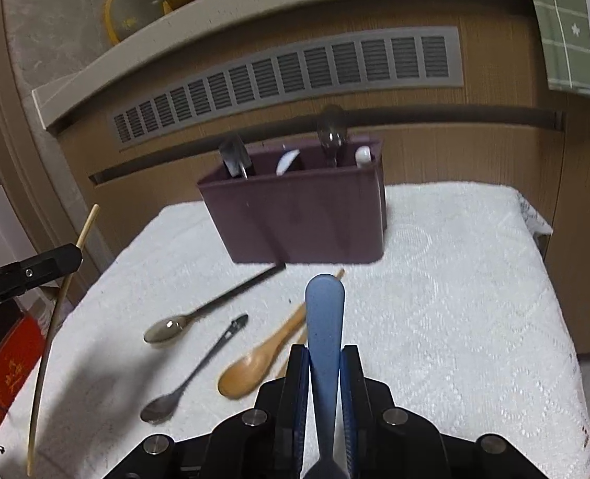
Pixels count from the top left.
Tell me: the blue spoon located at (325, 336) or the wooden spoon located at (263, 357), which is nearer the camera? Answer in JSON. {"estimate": "blue spoon"}
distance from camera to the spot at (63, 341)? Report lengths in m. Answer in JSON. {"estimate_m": 0.335}
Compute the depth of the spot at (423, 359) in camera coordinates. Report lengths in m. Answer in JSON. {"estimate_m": 0.209}
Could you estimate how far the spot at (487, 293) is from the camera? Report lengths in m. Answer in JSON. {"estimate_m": 0.239}
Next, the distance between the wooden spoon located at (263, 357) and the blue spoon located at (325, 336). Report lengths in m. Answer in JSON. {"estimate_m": 0.145}
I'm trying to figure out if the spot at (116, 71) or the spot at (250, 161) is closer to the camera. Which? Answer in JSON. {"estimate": "spot at (250, 161)"}
